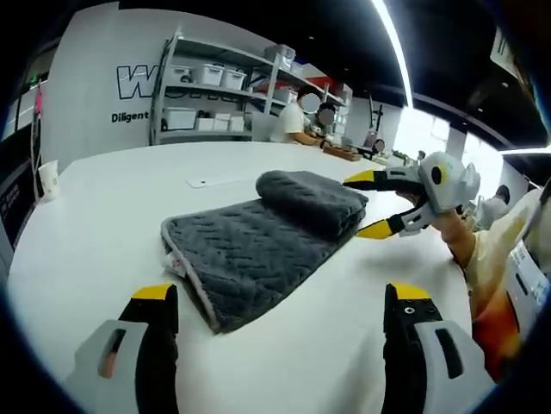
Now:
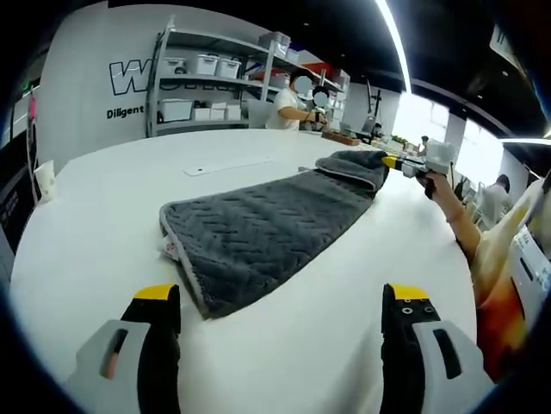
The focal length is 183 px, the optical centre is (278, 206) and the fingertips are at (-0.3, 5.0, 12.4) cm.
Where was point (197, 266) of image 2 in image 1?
[206, 283]
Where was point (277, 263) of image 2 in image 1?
[281, 278]
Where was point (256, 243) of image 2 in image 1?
[259, 259]
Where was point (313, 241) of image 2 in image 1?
[313, 255]
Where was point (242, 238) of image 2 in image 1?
[245, 254]
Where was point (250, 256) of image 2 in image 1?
[255, 272]
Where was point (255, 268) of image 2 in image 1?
[261, 284]
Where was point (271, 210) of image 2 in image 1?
[271, 226]
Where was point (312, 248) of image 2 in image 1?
[312, 263]
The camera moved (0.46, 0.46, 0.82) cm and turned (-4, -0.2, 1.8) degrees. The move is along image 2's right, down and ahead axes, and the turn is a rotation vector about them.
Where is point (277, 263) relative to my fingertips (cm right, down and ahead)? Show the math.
Match in image 1: (281, 278)
Lens distortion: small
Corrected for the turn = (281, 278) rotated by (4, 0.2, -1.8) degrees = (284, 263)
Shift in x = 284 − 277 = 7 px, too small to triangulate
Estimated depth ≈ 16.9 cm
Right of the camera = (x − centre x) × depth / focal length = (277 − 278) × 16.9 / 183 = -0.1 cm
Down from the camera = (y − centre y) × depth / focal length = (263 − 206) × 16.9 / 183 = 5.3 cm
From the fingertips = (right, down, depth) − fingertips = (-0.1, 5.3, 16.9) − (-0.3, 5.0, 12.4) = (0.2, 0.3, 4.5) cm
Between the fingers? no
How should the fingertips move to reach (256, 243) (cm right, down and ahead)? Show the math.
Match in image 1: (259, 259)
Lens distortion: small
Corrected for the turn = (259, 259) rotated by (4, 0.2, -1.8) degrees = (261, 246)
Shift in x = 261 − 256 = 5 px, too small to triangulate
Estimated depth ≈ 18.9 cm
Right of the camera ≈ -2.4 cm
Down from the camera ≈ 3.9 cm
From the fingertips = (right, down, depth) − fingertips = (-2.4, 3.9, 18.9) − (-0.3, 5.0, 12.4) = (-2.1, -1.1, 6.5) cm
Between the fingers? no
